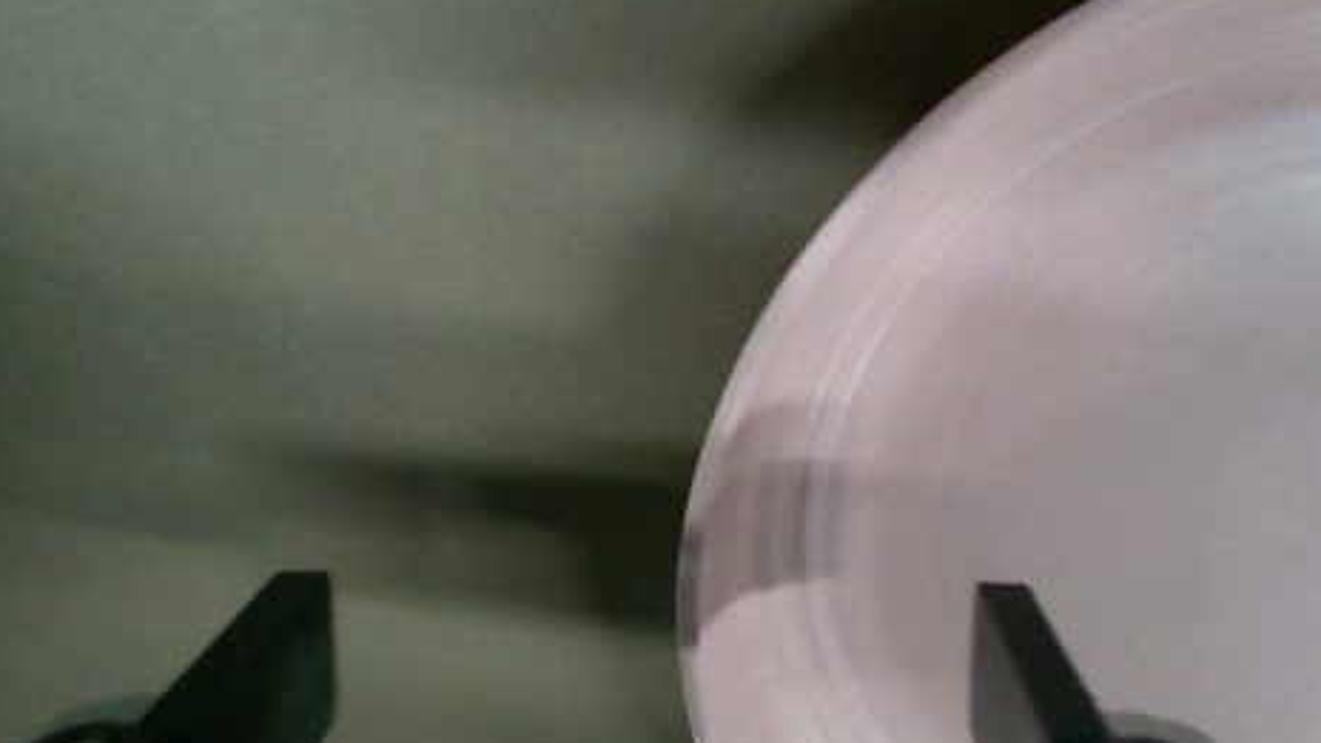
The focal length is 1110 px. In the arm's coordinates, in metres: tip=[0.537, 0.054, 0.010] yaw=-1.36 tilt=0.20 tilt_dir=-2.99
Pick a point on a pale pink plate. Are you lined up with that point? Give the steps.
Pale pink plate: at (1217, 328)
Where the gripper would land: (661, 576)
Gap right in the image ≈ 0.083 m
Gap up in the image ≈ 0.044 m
Image right, in the arm's axes = (cos(yaw), sin(yaw)) = (cos(-1.36), sin(-1.36)) = (0.209, -0.978)
Image up, in the arm's axes = (-sin(yaw), cos(yaw)) = (0.978, 0.209)
Move = gap right × image right + gap up × image up = 0.083 × (0.209, -0.978) + 0.044 × (0.978, 0.209) = (0.060, -0.072) m
New position = tip + move = (0.537, 0.054) + (0.060, -0.072) = (0.597, -0.018) m
Distance to move = √(0.060² + (-0.072)²) = 0.094 m
Lined up (within 0.02 m)? 0.094 ≥ 0.02, so no
